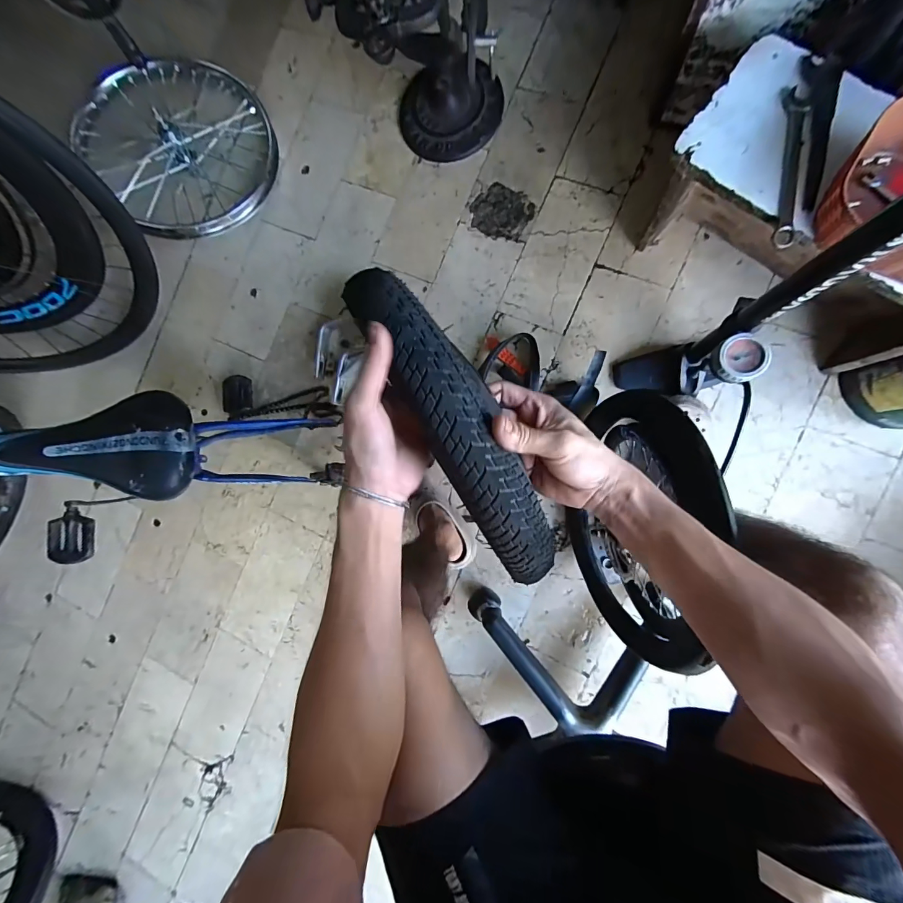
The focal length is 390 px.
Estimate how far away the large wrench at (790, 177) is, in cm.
50.9
